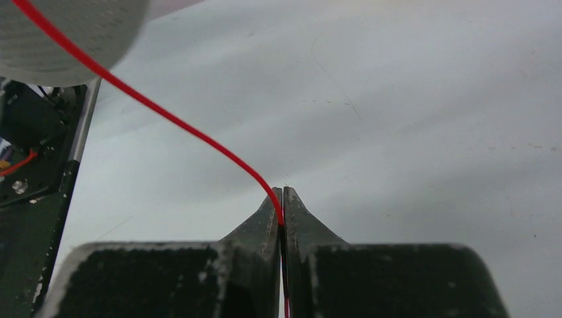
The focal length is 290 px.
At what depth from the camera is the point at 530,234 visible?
188 millimetres

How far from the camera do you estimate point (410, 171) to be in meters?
0.23

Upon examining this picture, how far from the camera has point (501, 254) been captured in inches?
7.26

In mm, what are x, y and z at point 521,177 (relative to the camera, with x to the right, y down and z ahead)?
(178, 13, 211)

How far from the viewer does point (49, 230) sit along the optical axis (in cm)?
27.7

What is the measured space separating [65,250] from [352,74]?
0.34 meters

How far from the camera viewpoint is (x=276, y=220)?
97 millimetres

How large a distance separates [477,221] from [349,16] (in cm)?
30.8

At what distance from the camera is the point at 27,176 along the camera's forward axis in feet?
1.05

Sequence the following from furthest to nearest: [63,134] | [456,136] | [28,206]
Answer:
1. [63,134]
2. [28,206]
3. [456,136]

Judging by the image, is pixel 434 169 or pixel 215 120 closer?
pixel 434 169

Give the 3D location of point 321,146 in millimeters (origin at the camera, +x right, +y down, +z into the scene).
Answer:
(36, -13, 268)

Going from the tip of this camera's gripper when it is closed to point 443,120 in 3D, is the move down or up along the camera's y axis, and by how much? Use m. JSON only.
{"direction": "up", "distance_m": 0.053}

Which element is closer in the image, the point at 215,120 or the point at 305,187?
the point at 305,187

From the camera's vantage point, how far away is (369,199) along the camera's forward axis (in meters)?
0.23

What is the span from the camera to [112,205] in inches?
11.07

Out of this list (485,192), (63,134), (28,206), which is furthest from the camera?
(63,134)

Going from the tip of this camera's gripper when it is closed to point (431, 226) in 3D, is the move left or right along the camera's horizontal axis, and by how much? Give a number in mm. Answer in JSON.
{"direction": "right", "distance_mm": 107}

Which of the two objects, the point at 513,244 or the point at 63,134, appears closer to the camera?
the point at 513,244

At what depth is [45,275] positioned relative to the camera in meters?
0.25

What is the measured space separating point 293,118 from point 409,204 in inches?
5.49

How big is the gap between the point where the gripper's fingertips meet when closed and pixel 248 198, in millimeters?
108

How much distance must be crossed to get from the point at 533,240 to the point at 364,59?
23.2cm

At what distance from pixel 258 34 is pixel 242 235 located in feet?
1.26

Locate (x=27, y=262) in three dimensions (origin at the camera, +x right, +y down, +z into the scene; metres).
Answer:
(-0.235, 0.094, 0.260)

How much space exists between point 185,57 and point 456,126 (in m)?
0.36

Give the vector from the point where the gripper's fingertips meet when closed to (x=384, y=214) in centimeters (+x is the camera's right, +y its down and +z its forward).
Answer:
(7.8, 2.5, 6.7)
